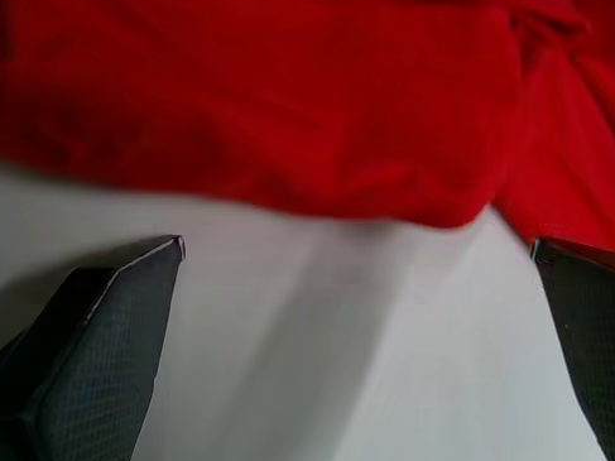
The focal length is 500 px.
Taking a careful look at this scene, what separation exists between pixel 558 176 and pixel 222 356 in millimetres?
147

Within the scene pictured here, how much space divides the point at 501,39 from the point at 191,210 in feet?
0.329

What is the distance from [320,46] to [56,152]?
64mm

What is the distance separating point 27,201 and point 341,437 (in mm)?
79

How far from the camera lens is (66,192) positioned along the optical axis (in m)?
0.092

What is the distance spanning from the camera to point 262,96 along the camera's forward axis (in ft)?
0.341

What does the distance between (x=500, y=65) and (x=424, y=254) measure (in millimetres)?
57

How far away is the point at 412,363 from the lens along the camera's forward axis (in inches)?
4.86

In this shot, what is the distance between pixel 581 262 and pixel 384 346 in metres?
0.053

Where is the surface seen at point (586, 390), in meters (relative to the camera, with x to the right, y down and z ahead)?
(0.046, 0.027, 0.080)

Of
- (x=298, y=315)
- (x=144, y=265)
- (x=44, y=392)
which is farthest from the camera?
(x=298, y=315)

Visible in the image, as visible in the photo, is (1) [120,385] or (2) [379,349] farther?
(2) [379,349]

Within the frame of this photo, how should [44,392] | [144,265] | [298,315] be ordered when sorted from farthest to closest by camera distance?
1. [298,315]
2. [144,265]
3. [44,392]

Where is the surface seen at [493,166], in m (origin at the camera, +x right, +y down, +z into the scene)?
(0.047, -0.016, 0.122)

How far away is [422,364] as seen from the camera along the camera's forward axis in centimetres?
12.4

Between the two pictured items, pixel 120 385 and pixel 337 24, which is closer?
pixel 120 385

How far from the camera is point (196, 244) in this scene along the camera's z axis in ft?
0.341

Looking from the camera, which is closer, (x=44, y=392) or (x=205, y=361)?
(x=44, y=392)

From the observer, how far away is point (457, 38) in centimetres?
13.4

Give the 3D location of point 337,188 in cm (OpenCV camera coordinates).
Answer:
(0.7, -0.9, 11.0)

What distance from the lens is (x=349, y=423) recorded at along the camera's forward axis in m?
0.112

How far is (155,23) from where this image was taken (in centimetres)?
9.6

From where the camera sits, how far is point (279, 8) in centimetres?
11.8
